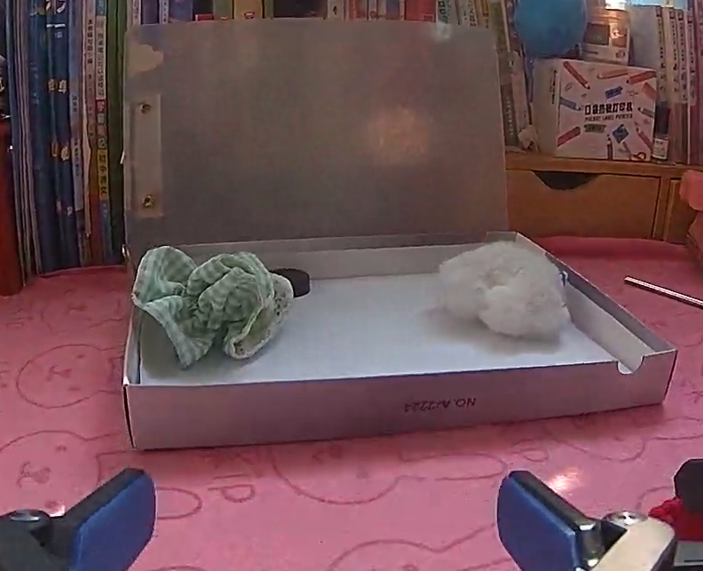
what depth is pixel x=340, y=13 at
=> ~0.549 m
ok so pixel x=605, y=43 and pixel x=99, y=83, which one is further away from the camera in this shot
=> Pixel x=605, y=43
How far do you reckon pixel x=475, y=496 is from pixel x=405, y=94?
=> ~0.366 m
